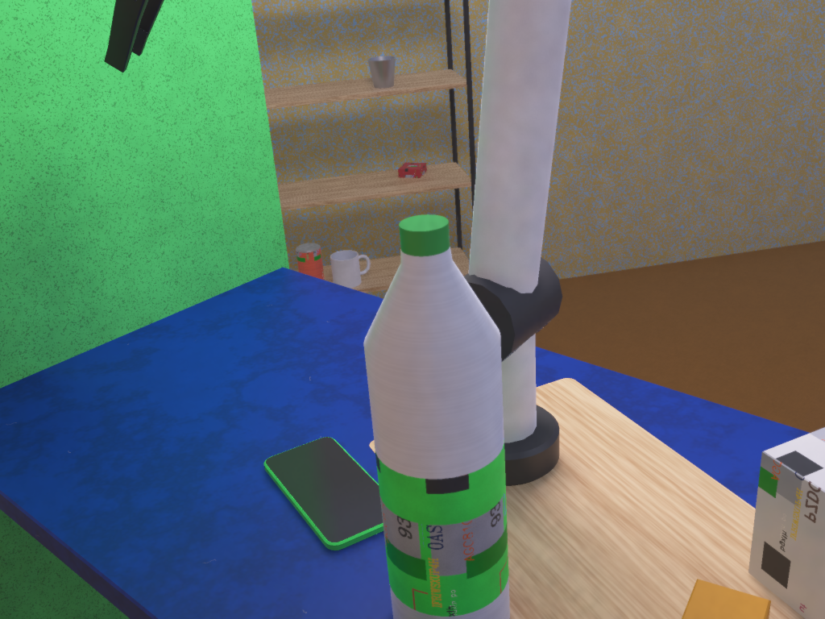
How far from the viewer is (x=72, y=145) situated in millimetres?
1037

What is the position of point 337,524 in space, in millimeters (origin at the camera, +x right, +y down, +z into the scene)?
(-65, 184, 754)

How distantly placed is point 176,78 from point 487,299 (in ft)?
1.99

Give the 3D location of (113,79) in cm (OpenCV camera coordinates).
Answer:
(-36.0, -27.7, 105.6)

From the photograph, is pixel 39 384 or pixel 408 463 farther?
pixel 39 384

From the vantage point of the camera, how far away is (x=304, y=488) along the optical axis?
0.81 m

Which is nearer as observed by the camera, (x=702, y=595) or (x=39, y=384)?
(x=702, y=595)

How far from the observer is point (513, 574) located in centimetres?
69.5

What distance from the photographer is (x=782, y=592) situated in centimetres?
64.6

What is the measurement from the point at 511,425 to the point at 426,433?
0.26 meters

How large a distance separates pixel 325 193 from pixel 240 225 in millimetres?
1288

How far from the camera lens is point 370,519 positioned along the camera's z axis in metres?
0.76

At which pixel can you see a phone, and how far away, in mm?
(329,492), 797 mm

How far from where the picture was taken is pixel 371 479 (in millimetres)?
808

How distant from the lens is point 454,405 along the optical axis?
0.54 meters

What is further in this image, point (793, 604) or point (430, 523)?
point (793, 604)

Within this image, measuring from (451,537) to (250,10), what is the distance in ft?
2.79

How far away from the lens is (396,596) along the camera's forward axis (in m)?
0.62
